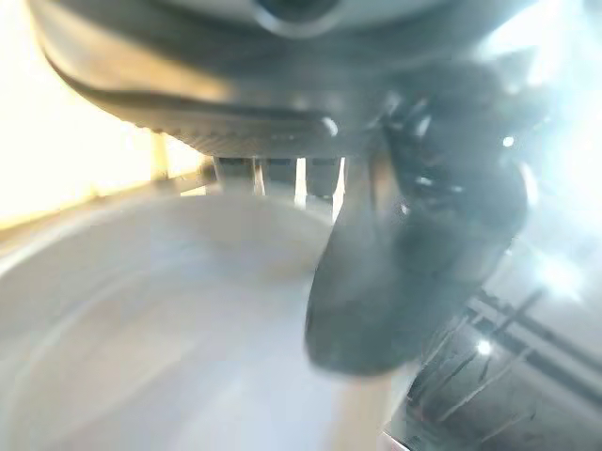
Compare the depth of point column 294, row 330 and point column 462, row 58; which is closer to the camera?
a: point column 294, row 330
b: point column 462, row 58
b
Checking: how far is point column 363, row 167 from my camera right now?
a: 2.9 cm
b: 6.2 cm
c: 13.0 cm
b
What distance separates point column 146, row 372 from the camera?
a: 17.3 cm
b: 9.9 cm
b
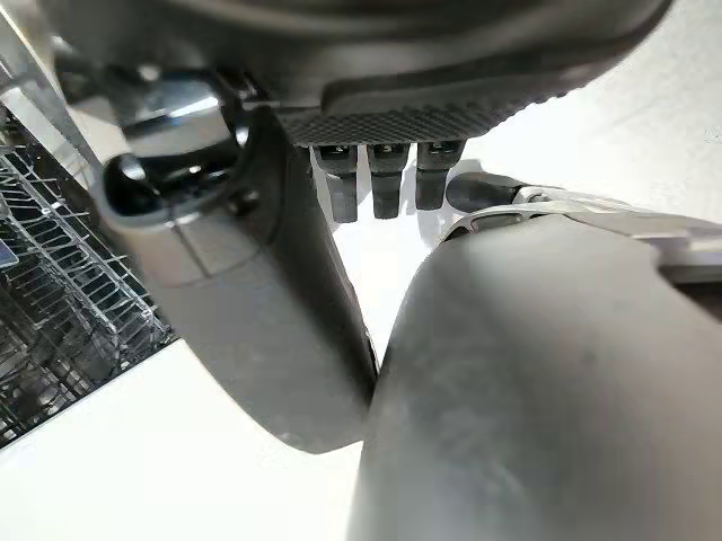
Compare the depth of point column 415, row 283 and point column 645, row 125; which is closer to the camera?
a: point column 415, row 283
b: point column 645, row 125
a
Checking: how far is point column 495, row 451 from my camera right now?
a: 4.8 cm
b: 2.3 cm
a
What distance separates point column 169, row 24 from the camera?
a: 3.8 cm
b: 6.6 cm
a
